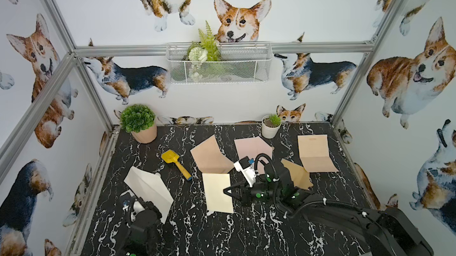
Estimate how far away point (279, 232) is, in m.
0.883
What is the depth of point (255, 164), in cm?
73.4
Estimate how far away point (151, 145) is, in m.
1.165
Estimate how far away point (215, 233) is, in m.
0.881
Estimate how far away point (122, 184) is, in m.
1.022
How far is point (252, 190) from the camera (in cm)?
73.5
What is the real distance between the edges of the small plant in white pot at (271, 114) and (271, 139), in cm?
13.4
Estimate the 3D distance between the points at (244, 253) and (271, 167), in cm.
37.9
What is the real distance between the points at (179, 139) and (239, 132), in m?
0.305
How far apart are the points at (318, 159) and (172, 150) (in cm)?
69.0
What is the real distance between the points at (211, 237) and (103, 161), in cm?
63.9
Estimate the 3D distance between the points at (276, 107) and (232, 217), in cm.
61.3
